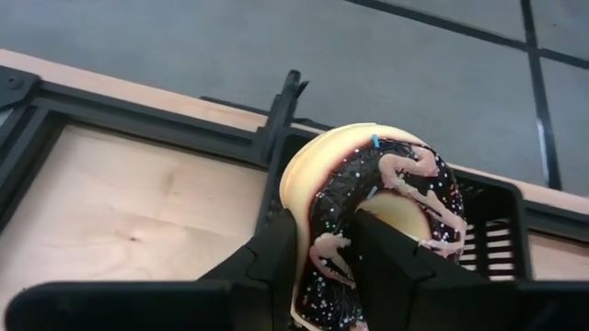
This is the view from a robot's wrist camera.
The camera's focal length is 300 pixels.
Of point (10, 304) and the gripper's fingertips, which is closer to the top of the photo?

The gripper's fingertips are closer to the top edge than point (10, 304).

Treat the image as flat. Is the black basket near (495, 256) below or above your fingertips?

The black basket near (495, 256) appears below the fingertips in the image.

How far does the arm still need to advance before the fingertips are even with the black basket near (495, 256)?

Still 2.3 inches.

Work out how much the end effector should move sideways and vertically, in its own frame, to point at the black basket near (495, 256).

You'd move 4.5 inches right and 2.3 inches down.

